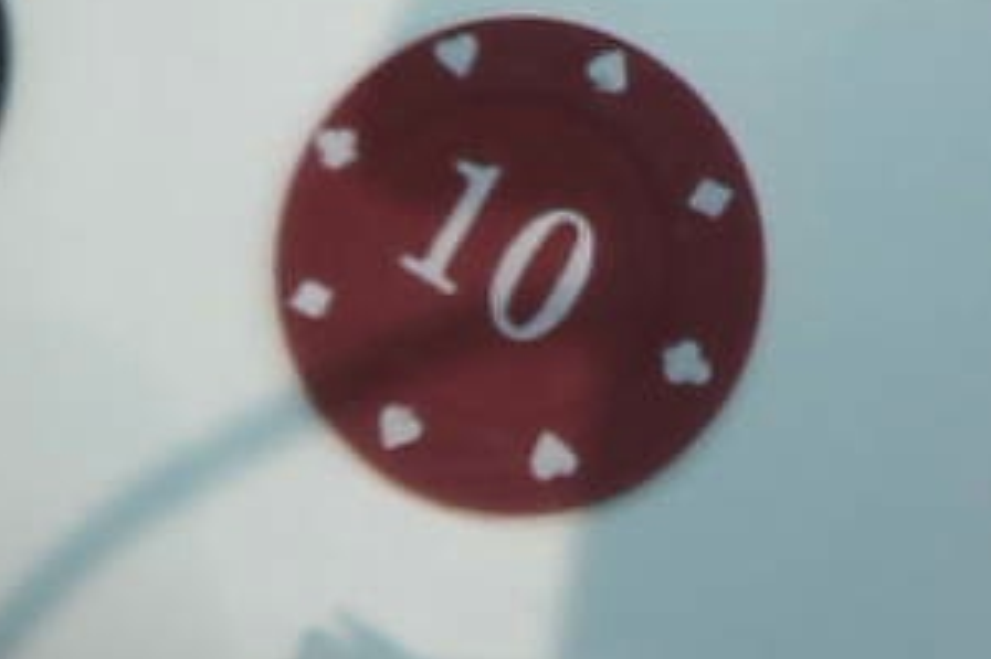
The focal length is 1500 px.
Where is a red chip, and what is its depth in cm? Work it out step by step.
Pixel: (525, 226)
Edge pixels: (522, 18), (522, 511)
Size in the image = 511 − 18 = 493 px
Actual size ≈ 3.8 cm
Distance = focal length × actual size / size in the image = 1500 × 3.8 / 493 = 11.6 cm
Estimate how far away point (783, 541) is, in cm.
11.0
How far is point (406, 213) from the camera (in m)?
0.120
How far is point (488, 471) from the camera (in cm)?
11.6
